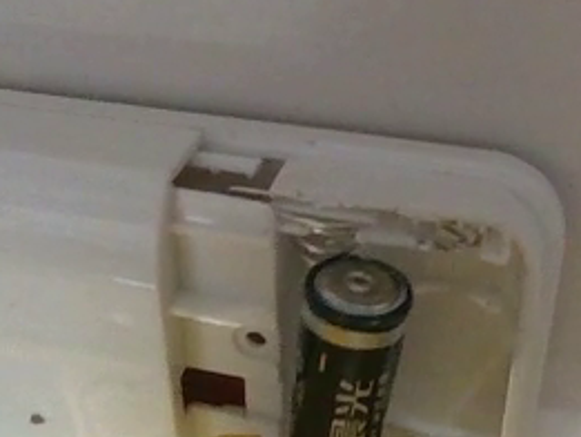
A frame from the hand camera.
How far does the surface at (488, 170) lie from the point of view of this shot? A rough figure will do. From the lens, the surface at (488, 170) is about 8 centimeters away.
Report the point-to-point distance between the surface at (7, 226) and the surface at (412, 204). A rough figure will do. Going straight from the surface at (7, 226) to the surface at (412, 204) covers 4 centimeters.
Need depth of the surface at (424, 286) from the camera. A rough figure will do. The distance from the camera to the surface at (424, 286) comes out to 8 centimeters.
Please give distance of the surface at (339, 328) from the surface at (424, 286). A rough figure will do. Going straight from the surface at (339, 328) to the surface at (424, 286) covers 1 centimeter.
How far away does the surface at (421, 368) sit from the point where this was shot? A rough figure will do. The surface at (421, 368) is at a depth of 9 centimeters.
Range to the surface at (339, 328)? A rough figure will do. The surface at (339, 328) has a depth from the camera of 8 centimeters.
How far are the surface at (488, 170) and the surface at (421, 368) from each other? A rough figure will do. The distance of the surface at (488, 170) from the surface at (421, 368) is about 2 centimeters.
